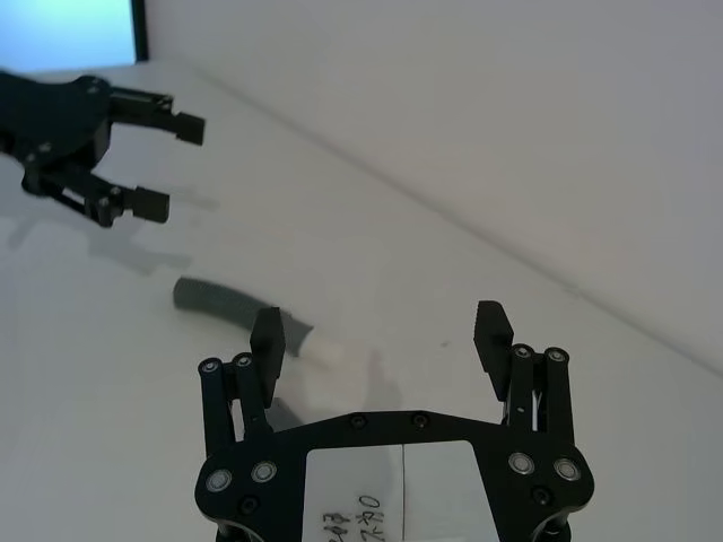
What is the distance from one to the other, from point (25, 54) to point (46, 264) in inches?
19.34

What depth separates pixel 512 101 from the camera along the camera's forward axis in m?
0.424

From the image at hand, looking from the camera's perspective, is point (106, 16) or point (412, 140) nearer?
point (412, 140)

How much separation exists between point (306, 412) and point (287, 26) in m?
0.474

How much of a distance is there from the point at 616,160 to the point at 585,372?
18.9cm

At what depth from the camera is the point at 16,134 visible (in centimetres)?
22.4

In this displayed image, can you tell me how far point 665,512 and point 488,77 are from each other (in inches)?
14.94

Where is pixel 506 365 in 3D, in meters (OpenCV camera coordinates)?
(0.049, 0.032, 0.151)

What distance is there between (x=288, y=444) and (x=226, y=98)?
61.6 cm

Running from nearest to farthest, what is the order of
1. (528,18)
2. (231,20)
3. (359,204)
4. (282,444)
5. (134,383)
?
(282,444)
(134,383)
(528,18)
(359,204)
(231,20)

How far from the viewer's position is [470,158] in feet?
1.558

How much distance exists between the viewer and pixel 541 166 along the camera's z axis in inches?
17.05

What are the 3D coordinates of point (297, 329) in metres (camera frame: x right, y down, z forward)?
(-0.051, 0.045, 0.342)

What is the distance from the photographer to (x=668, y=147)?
1.197ft

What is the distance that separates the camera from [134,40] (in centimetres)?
71.2

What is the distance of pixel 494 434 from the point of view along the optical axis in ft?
0.374

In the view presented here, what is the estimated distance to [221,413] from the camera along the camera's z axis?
13.4 centimetres

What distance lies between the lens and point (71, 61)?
67.6 cm

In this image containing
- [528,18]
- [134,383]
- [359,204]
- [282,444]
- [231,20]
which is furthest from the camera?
[231,20]

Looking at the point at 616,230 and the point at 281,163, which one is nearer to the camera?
the point at 616,230

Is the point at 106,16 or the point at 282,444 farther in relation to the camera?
the point at 106,16

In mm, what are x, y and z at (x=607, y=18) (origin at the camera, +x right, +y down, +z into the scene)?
(195, -203, 352)

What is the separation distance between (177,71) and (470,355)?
2.023 ft
